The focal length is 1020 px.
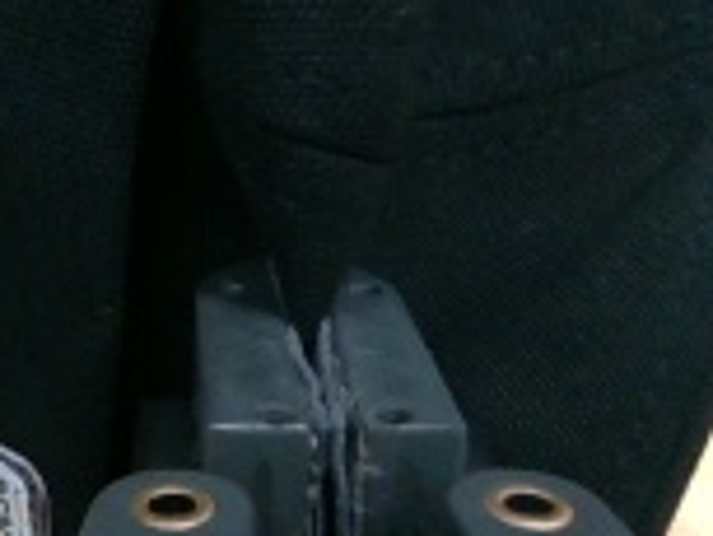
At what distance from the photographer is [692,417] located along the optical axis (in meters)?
0.13

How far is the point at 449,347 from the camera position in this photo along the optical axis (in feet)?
0.40

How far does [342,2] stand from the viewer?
80mm

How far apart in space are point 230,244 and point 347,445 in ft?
0.08

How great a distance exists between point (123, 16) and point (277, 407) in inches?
1.29

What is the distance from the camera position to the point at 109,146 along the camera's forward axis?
0.263 ft

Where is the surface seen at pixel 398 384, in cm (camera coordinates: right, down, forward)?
(0.3, 1.0, 8.4)

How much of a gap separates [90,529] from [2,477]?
37 mm

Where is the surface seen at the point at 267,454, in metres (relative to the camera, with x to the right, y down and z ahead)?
(-0.007, 0.014, 0.078)

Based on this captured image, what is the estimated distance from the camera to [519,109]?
0.12 meters

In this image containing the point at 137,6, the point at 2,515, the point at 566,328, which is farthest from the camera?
the point at 566,328

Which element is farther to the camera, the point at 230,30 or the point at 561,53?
the point at 561,53

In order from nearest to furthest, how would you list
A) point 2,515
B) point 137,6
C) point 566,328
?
point 137,6 < point 2,515 < point 566,328

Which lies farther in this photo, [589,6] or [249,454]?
[589,6]

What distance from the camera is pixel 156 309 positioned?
0.10 metres

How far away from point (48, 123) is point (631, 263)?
7.4 centimetres

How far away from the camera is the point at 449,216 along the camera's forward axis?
4.63 inches

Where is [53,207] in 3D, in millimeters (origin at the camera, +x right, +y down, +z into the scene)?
(-25, -5, 83)

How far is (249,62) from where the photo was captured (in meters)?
0.08

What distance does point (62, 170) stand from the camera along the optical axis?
0.08 metres

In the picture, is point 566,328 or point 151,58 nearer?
point 151,58

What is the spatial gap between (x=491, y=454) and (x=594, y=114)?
0.04m

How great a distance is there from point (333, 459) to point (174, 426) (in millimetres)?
19
